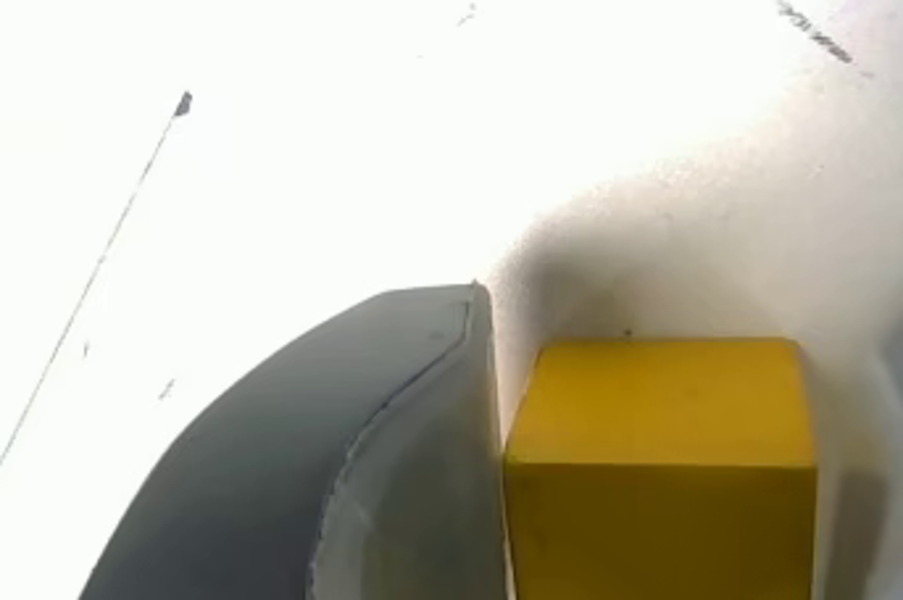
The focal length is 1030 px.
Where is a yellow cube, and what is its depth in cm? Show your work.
Location: (659, 456)
Edge pixels: (508, 521), (813, 512)
Span in the image = sqrt((813 - 508)^2 + (521 - 512)^2) = 305 px
Physical span: about 3.7 cm
Distance = focal length * physical span / span in the image = 1030 * 3.7 / 305 = 12.5 cm
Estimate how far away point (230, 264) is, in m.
0.17
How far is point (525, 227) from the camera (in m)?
0.16
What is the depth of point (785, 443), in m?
0.12
